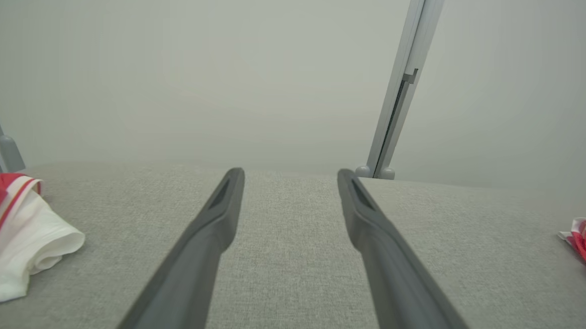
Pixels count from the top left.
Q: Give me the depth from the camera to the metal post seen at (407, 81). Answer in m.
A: 0.561 m.
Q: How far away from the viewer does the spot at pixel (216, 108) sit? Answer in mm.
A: 585 mm.
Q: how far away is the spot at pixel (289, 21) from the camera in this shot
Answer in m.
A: 0.498 m.
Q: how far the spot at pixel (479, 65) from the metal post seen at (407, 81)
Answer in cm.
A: 16.2 cm.
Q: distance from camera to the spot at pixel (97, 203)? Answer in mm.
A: 261 mm.
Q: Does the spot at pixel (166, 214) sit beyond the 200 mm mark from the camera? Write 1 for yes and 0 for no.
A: 1
